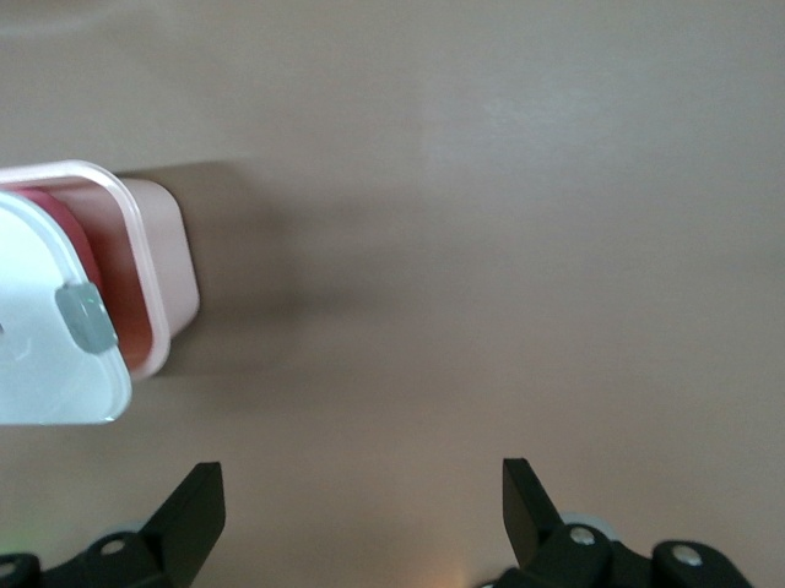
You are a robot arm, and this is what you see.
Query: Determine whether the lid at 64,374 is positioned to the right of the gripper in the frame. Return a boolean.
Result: False
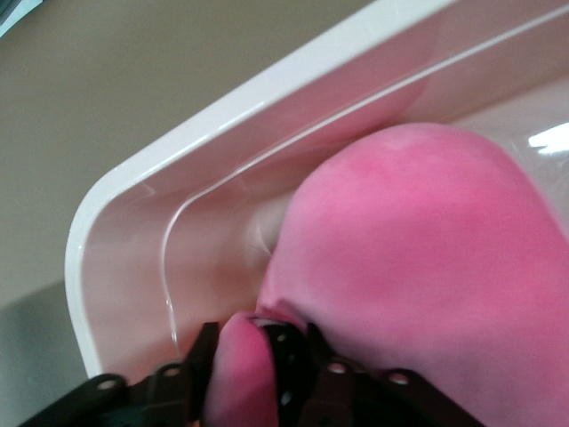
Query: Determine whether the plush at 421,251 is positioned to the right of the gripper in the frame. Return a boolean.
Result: True
